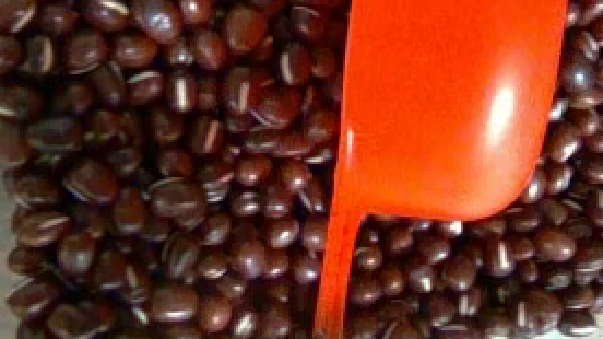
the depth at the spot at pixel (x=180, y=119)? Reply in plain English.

The spot at pixel (x=180, y=119) appears at a camera distance of 11.9 centimetres.

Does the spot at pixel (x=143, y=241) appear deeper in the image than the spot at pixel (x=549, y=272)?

No.

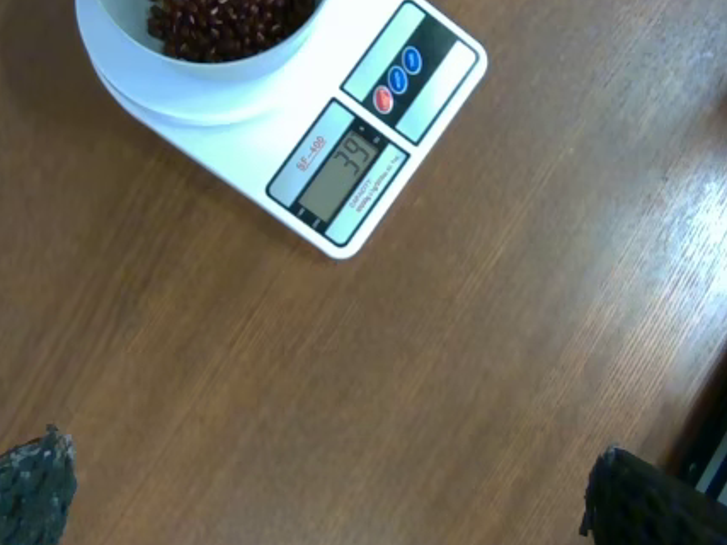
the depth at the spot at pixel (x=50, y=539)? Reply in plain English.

The spot at pixel (x=50, y=539) appears at a camera distance of 8.5 centimetres.

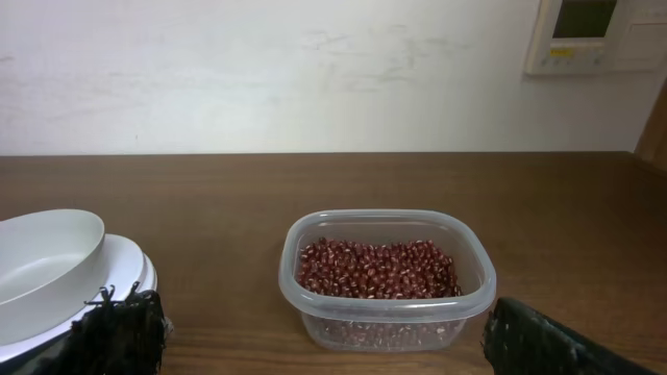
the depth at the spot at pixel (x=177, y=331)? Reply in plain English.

The spot at pixel (x=177, y=331) appears at a camera distance of 29.2 centimetres.

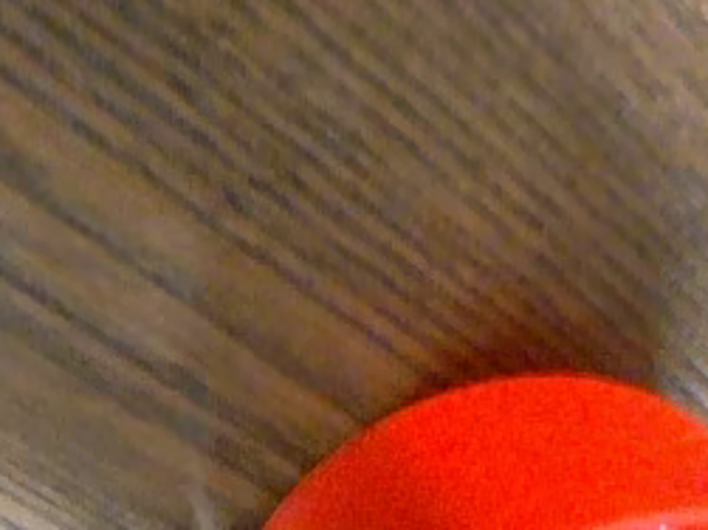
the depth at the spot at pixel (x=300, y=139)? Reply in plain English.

The spot at pixel (x=300, y=139) appears at a camera distance of 8.7 centimetres.

